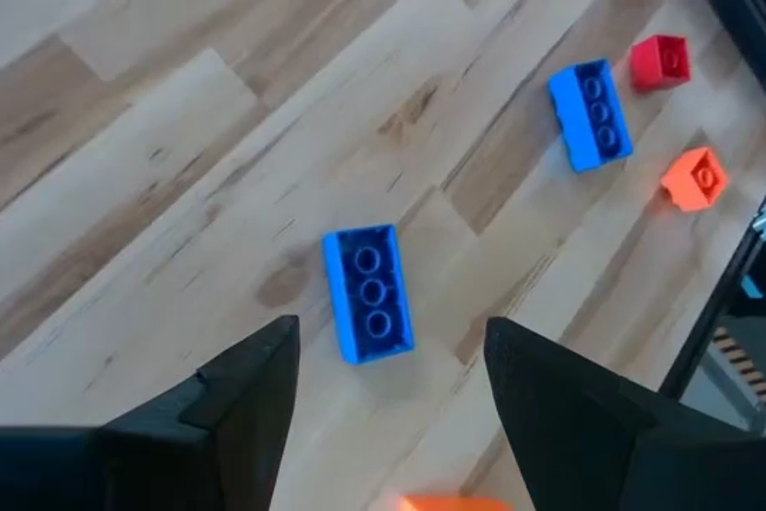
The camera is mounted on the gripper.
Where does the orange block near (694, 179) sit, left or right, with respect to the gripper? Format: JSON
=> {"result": "right"}
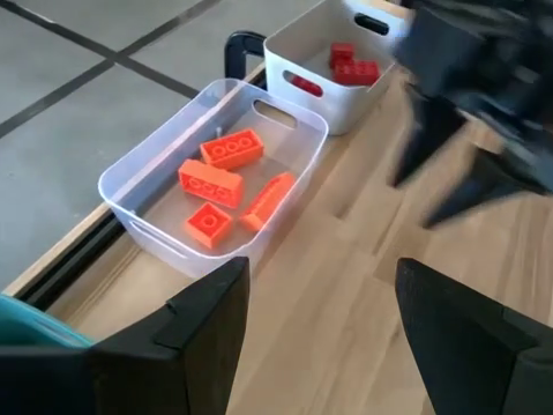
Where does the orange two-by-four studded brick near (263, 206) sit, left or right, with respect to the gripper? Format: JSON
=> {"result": "left"}
